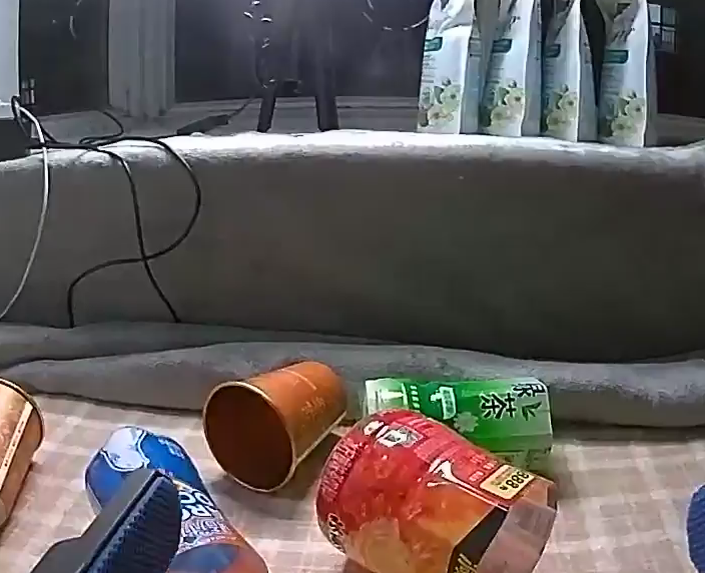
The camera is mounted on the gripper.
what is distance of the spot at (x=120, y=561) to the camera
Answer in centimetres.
Around 8.7 cm

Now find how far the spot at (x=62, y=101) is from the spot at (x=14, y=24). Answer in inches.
Around 11.7 in

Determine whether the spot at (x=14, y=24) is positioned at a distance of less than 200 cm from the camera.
Yep

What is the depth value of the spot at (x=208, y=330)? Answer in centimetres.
Around 49.8 cm

